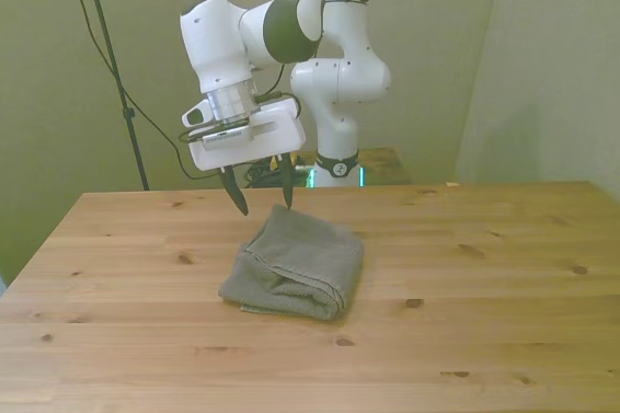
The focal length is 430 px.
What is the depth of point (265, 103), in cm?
68.7
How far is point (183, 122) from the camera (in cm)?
71.4
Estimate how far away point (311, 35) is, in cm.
64.4
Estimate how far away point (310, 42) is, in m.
0.647
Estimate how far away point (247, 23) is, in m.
0.673
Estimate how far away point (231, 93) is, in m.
0.660
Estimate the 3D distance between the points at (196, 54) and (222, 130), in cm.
12.6
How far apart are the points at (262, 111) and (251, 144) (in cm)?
5.8
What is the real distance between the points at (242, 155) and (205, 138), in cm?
7.1
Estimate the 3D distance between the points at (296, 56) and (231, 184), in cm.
24.0
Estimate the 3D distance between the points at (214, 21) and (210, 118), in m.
0.142
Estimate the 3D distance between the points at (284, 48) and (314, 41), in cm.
5.0
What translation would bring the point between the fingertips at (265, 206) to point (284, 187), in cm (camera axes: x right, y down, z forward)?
3.2, -3.0, -4.0
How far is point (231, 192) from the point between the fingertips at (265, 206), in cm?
6.6
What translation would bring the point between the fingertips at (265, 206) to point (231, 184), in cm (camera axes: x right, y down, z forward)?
-6.0, -3.8, -1.2
